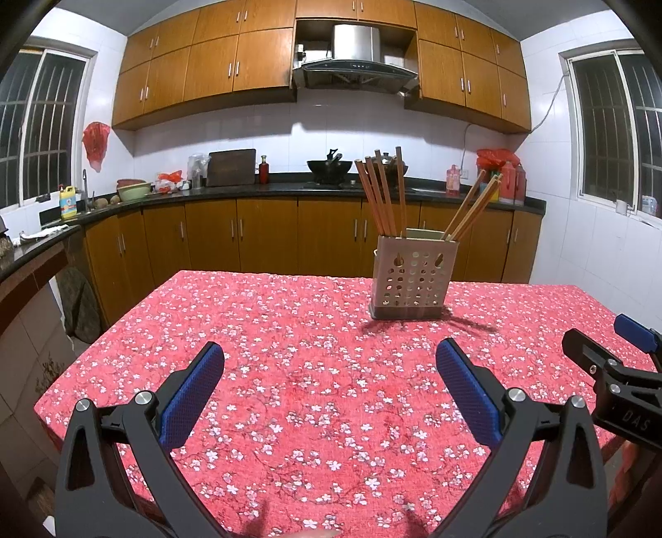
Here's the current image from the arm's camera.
Query: Could you check which is nearer to the camera, pixel (520, 402) or pixel (398, 87)?
Result: Pixel (520, 402).
Query: Could you check which is nearer to the camera, pixel (418, 446) or pixel (269, 219)?
Result: Pixel (418, 446).
Query: Could you check which is nearer to the camera, pixel (492, 267) or pixel (296, 366)?
Result: Pixel (296, 366).
Query: How far away does pixel (489, 252) sit from the point where this was shot, in m? A rough figure will do.
Result: 1.6 metres.
Query: Estimate the true distance between pixel (492, 267) and pixel (269, 219). I need it in m. A rough figure will do.
Result: 1.6 metres.
